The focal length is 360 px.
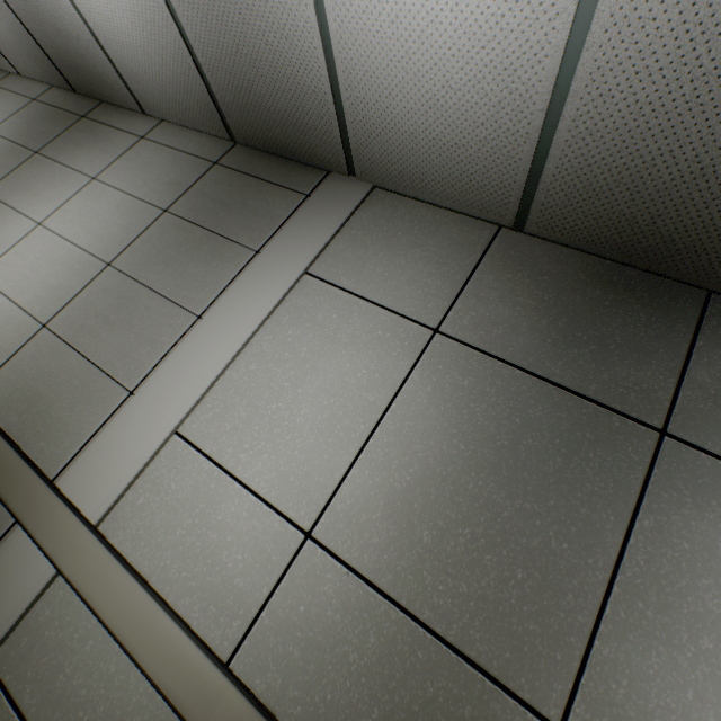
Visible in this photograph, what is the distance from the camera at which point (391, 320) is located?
171 centimetres

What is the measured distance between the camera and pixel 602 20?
105cm

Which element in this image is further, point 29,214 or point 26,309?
point 29,214

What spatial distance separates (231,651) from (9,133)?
14.3 ft

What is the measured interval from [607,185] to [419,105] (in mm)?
835

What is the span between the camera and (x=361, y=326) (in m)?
1.72

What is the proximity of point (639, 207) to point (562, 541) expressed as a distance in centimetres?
128

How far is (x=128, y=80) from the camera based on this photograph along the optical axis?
2.61 m

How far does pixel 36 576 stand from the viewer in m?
1.41

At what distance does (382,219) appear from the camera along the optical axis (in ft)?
6.57

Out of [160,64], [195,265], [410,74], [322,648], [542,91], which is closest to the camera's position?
[322,648]

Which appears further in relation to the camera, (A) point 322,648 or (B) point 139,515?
(B) point 139,515

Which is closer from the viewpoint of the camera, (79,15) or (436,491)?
(436,491)

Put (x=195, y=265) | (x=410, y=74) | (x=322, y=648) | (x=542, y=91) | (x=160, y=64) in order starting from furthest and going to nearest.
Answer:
1. (x=160, y=64)
2. (x=195, y=265)
3. (x=410, y=74)
4. (x=542, y=91)
5. (x=322, y=648)

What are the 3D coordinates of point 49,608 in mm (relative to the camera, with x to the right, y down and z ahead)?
(-1189, 948, 1376)

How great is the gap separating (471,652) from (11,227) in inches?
142

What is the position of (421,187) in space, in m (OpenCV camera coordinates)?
(0.33, -0.92, 1.91)

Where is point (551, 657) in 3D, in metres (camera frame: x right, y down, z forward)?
(0.58, 0.90, 1.10)

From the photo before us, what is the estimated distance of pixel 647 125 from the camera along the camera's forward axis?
118 centimetres

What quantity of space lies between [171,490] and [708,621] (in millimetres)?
1891

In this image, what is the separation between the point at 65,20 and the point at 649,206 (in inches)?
146

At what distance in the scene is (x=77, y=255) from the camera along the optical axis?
2.26 metres

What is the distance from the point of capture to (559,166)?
56.6 inches
